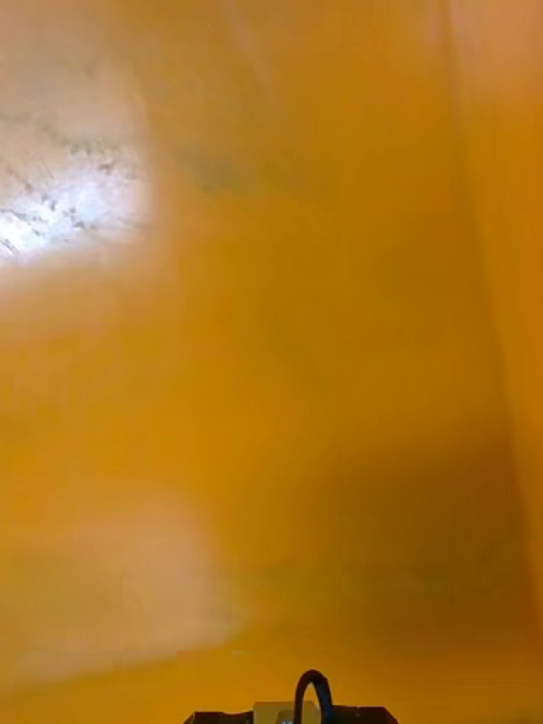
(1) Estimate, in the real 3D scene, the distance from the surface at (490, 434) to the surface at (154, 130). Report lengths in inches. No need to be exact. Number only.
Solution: 4
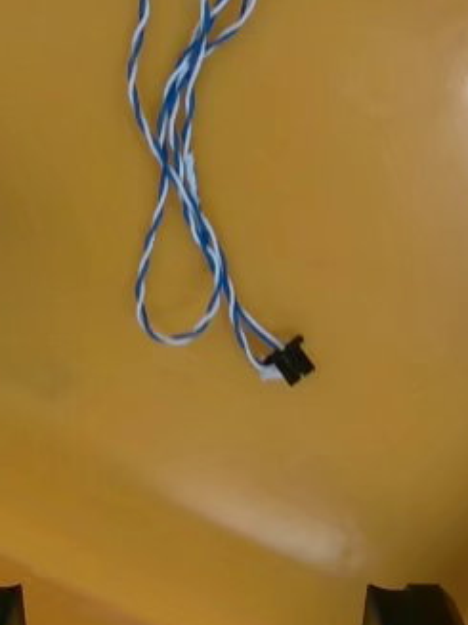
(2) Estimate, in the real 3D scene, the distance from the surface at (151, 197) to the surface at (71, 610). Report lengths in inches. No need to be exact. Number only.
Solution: 5
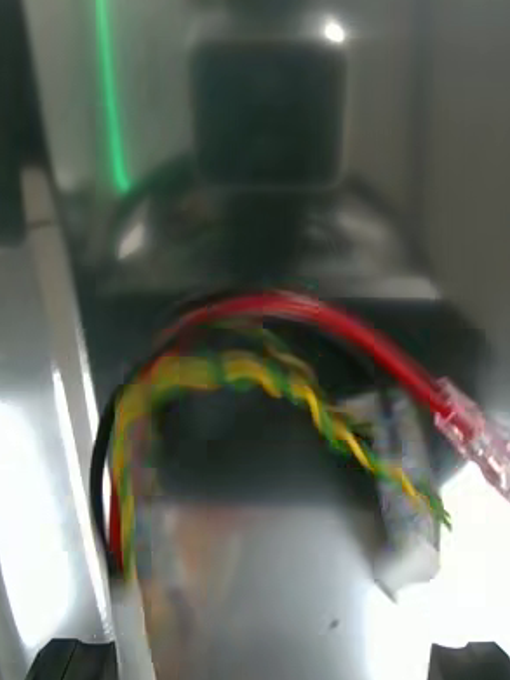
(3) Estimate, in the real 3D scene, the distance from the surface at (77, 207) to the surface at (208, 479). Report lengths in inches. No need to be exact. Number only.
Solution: 2
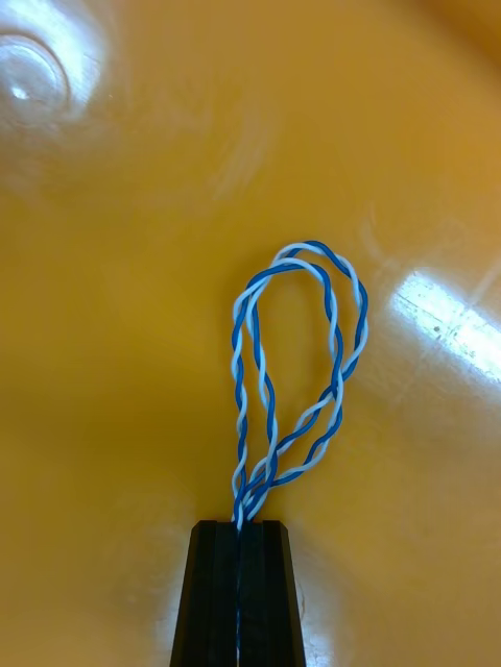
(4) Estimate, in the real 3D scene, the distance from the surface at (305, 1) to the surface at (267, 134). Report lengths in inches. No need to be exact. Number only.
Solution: 1
